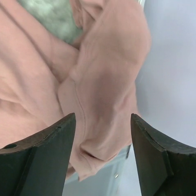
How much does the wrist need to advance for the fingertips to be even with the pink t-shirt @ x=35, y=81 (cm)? 3.3cm
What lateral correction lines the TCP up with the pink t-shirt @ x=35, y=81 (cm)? left 6.8cm
